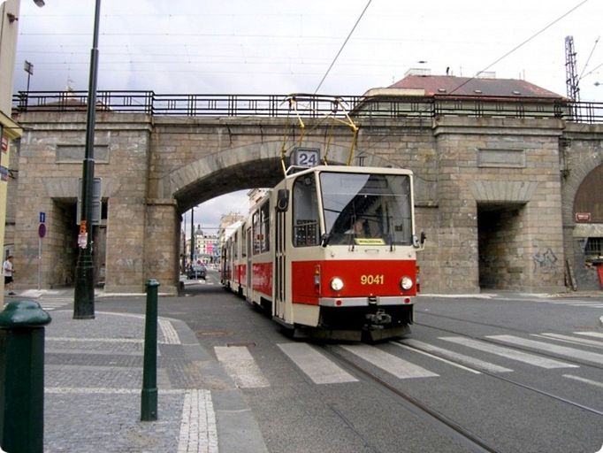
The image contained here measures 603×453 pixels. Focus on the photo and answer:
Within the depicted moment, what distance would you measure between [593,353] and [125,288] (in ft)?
61.5

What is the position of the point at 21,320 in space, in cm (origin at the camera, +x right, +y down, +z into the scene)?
(-145, 49, 268)

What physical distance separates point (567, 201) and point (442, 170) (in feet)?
21.1

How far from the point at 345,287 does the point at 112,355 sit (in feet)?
12.2

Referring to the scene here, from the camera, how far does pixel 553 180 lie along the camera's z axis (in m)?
24.2

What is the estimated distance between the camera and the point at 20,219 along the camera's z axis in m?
22.8

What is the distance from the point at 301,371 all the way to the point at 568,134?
2321 cm

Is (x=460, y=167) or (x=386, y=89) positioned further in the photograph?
(x=386, y=89)

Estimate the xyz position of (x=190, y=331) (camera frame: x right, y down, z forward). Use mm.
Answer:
(-2302, 2174, 10758)

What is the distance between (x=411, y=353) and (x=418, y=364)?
3.01 ft

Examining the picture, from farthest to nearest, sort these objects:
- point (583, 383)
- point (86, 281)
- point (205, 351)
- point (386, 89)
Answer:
point (386, 89)
point (86, 281)
point (205, 351)
point (583, 383)

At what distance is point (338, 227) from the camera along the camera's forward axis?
8859mm

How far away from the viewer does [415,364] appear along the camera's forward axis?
7.40 metres

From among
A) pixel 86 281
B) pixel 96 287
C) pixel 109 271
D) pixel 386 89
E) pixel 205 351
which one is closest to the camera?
pixel 205 351

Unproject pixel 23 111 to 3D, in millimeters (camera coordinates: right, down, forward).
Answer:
(-12518, -5194, 23344)

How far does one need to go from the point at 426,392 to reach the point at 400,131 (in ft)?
66.0

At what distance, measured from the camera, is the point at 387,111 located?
25297 mm

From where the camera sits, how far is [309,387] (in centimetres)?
627

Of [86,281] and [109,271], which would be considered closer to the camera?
[86,281]

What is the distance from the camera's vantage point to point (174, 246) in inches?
945

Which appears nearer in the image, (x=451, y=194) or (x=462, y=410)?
(x=462, y=410)

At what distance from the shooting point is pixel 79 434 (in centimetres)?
408

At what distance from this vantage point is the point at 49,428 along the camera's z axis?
422cm
